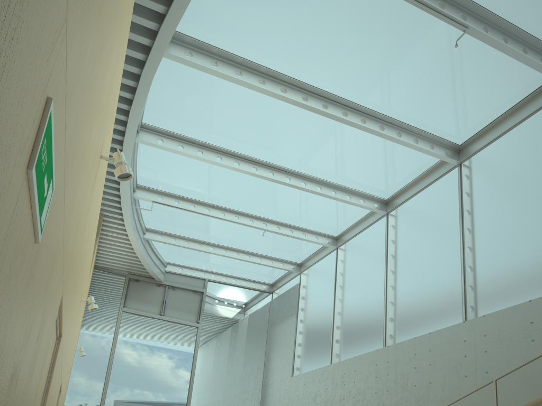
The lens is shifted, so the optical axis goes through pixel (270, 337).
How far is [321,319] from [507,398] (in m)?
6.49

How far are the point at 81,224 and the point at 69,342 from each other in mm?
2649

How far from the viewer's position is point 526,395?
3.29 metres

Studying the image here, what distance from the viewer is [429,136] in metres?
6.51

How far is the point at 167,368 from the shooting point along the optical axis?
1111 cm

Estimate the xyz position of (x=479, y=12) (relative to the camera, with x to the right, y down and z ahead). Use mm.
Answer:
(2152, -3354, 4635)

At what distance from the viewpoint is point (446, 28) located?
15.9 feet

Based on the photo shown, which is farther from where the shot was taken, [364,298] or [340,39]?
[364,298]

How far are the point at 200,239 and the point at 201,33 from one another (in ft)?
17.6

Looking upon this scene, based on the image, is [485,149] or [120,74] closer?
[120,74]

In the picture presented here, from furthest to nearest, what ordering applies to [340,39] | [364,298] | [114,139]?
1. [364,298]
2. [114,139]
3. [340,39]

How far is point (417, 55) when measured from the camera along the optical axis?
5.19 metres

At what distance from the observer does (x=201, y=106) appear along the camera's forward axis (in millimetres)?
6134

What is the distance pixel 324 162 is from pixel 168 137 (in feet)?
8.04

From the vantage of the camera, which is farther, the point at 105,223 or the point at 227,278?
the point at 227,278

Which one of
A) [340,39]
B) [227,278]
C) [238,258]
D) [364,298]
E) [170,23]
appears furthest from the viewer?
[227,278]

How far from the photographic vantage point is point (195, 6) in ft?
15.4

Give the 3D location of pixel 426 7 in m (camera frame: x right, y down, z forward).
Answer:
(1.51, -3.21, 4.37)

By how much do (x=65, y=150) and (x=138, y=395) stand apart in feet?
32.9

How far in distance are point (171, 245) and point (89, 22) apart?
9828 mm

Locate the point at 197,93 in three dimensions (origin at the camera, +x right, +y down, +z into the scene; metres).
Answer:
(-0.96, -3.21, 5.90)

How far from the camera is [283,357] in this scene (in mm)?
11149

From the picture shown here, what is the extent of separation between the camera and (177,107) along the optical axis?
6172 millimetres
